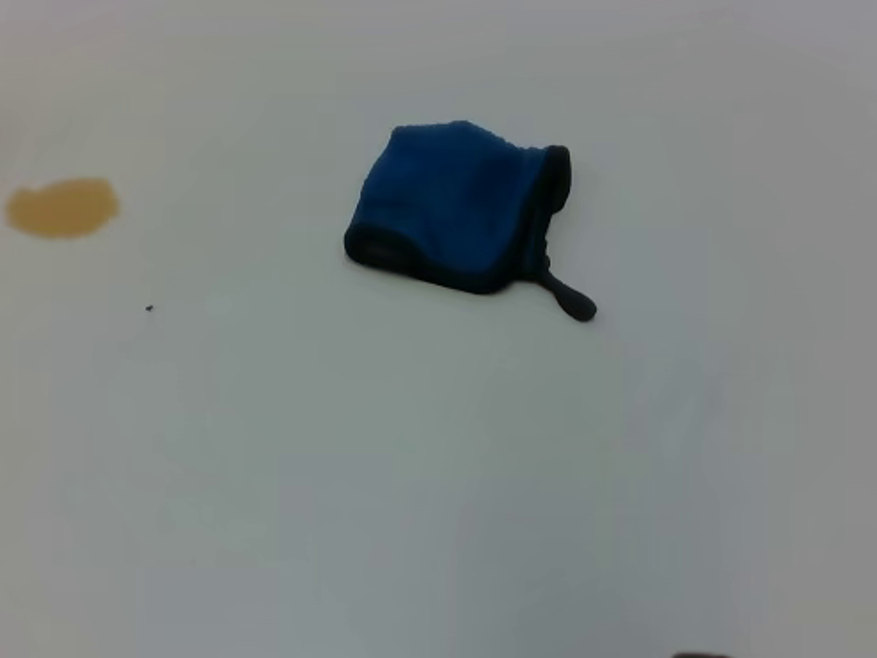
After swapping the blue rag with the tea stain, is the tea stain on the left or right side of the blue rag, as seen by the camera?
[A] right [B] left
[A]
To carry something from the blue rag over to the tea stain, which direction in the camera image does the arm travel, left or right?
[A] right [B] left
[B]
